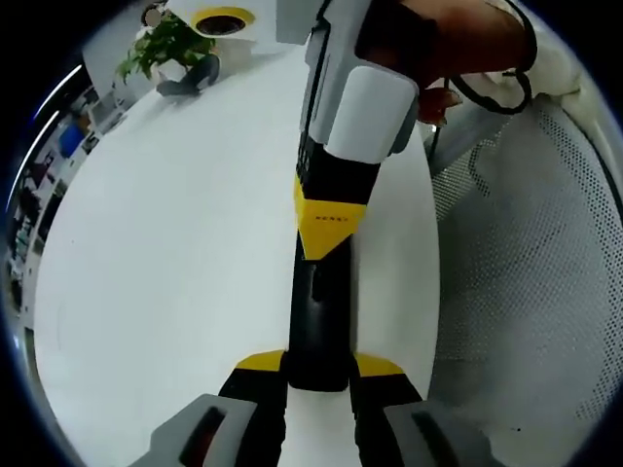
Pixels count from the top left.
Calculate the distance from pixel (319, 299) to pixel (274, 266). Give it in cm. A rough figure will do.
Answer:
Roughly 5 cm.
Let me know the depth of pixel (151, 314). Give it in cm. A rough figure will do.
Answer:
The camera is 14 cm from pixel (151, 314).
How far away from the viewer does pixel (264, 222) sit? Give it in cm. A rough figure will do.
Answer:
17 cm.
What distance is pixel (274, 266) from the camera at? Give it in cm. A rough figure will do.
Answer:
Maybe 15 cm.
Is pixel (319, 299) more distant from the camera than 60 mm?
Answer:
yep
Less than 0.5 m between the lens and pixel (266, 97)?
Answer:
yep
